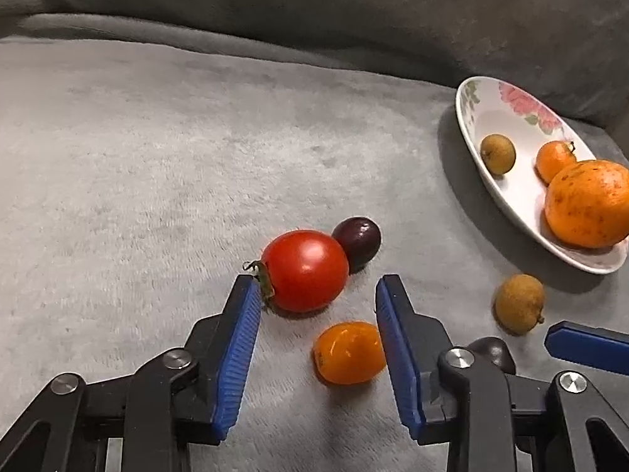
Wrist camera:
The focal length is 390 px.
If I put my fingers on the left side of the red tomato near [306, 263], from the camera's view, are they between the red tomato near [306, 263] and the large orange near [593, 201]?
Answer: no
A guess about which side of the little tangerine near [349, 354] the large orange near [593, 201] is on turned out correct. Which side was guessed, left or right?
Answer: right
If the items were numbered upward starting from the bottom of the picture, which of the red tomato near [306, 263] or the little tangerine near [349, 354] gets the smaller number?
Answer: the little tangerine
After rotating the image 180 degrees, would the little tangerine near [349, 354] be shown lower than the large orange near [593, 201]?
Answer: no
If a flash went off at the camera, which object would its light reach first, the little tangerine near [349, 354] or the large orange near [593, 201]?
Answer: the little tangerine
